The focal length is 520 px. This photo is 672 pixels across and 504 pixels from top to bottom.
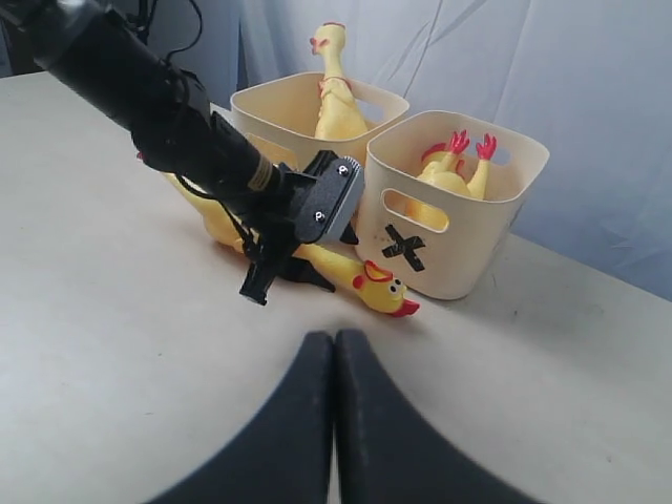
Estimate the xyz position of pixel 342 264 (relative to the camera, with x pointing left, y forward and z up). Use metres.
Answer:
(-0.010, 0.565, -0.037)

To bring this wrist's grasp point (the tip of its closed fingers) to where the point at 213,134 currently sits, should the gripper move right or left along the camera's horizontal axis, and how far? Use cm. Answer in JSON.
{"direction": "left", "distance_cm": 8.2}

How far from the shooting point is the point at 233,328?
1.687ft

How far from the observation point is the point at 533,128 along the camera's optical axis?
823mm

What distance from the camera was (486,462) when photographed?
1.413 ft

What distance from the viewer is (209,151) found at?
35.7 centimetres

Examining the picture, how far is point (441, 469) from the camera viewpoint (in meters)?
0.066

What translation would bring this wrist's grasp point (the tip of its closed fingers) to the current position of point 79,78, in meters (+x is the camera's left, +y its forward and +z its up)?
(0.147, 0.181, 0.120)

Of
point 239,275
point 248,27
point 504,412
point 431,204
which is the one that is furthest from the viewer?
point 248,27

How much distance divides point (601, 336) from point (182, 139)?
507 mm

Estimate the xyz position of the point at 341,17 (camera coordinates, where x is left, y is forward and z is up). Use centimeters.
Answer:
(-1.4, 97.0, 39.6)

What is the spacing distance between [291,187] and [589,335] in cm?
39.7

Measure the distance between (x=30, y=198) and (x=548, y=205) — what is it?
2.476ft

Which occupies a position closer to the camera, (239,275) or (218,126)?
(218,126)

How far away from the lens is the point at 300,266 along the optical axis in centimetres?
58.4

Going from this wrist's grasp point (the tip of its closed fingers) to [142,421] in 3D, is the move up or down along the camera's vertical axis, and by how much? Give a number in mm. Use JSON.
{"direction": "down", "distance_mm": 121}

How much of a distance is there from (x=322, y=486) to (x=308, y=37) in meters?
1.064

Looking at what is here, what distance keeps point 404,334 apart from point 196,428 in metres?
0.229

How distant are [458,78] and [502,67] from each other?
0.077 m

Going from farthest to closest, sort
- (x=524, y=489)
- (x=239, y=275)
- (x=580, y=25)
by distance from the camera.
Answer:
(x=580, y=25) → (x=239, y=275) → (x=524, y=489)

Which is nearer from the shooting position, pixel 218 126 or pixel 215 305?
pixel 218 126

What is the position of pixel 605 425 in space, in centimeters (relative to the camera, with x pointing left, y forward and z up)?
(-25.1, 48.3, -18.1)

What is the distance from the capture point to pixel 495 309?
1.977 feet

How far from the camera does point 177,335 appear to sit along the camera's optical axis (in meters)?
0.496

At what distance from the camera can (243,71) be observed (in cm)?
132.4

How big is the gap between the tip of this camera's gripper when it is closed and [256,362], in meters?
0.380

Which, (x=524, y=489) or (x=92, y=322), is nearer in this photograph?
(x=524, y=489)
